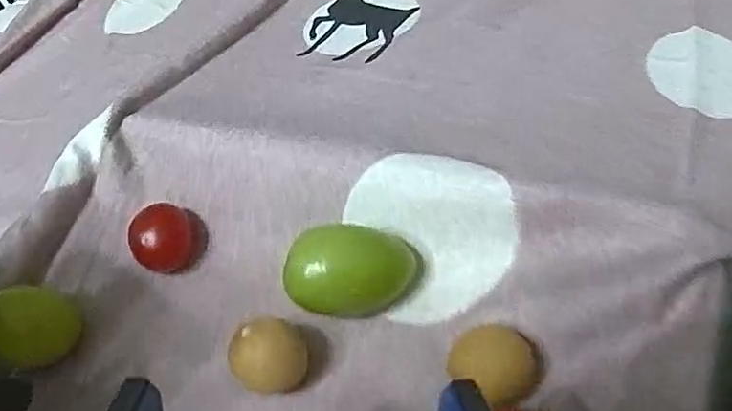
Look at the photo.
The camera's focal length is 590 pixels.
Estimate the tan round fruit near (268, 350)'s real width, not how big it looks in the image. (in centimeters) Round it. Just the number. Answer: 3
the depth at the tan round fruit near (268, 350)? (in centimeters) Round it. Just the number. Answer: 19
